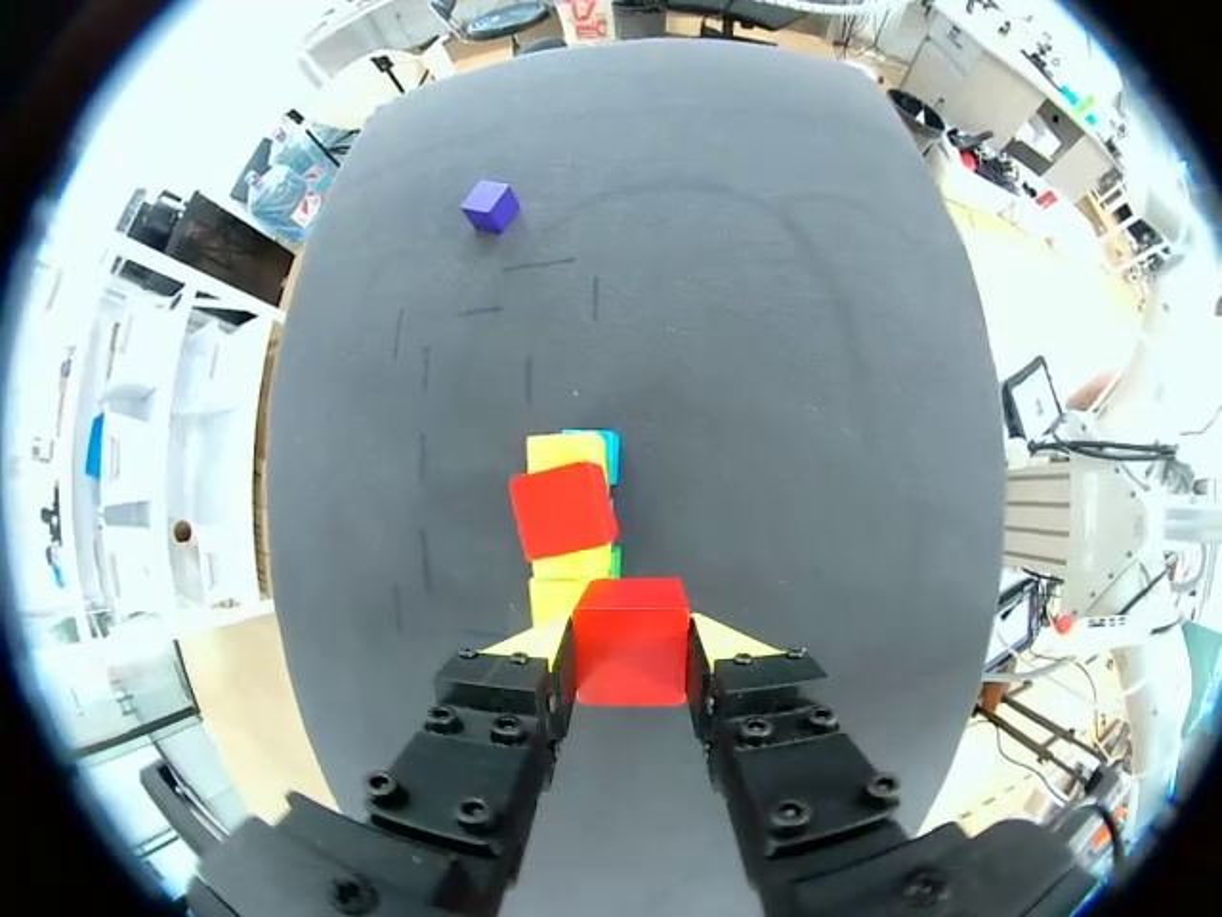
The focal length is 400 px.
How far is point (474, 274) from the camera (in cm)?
26.9
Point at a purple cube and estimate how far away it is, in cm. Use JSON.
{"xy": [489, 205], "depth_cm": 23.9}
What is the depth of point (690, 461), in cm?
24.9
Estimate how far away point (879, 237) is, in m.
0.25
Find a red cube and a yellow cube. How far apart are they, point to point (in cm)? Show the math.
Red cube: at (562, 505), depth ≈ 13.3 cm
Yellow cube: at (548, 449), depth ≈ 16.6 cm
Offset across the image ≈ 2.3 cm
Depth offset = 16.6 - 13.3 = 3.3 cm
Straight-line distance = sqrt(offset across the image^2 + depth offset^2) = sqrt(2.3^2 + 3.3^2) = 4.0 cm
